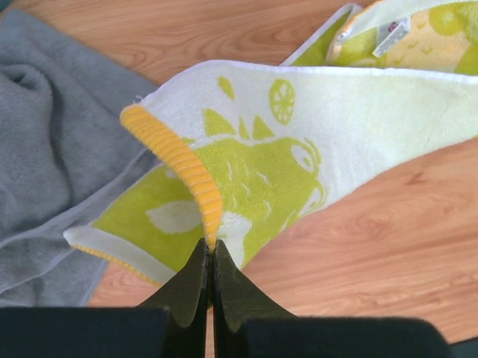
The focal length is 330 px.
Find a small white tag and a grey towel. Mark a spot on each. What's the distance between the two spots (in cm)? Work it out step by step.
Small white tag: pixel (390, 33), depth ≈ 28.0 cm
Grey towel: pixel (36, 151), depth ≈ 25.6 cm
Difference across the image ≈ 31.0 cm
Depth difference = 28.0 − 25.6 = 2.4 cm
Total distance = √(difference across the image² + depth difference²) = √(31.0² + 2.4²) = 31.1 cm
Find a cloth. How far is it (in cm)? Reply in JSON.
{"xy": [327, 144], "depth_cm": 22.9}
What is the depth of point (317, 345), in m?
0.031
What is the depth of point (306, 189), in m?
0.204
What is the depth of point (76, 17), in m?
0.304
